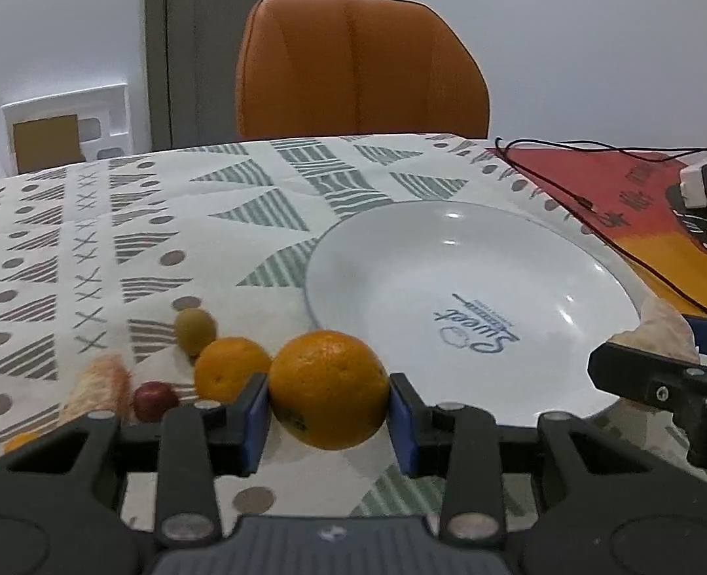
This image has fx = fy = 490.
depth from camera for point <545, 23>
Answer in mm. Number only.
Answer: 1003
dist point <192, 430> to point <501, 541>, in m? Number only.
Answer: 0.060
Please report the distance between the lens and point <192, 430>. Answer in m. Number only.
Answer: 0.088
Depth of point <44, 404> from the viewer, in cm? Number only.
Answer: 22.0
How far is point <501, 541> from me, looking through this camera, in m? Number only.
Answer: 0.059
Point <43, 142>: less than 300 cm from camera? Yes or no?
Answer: yes
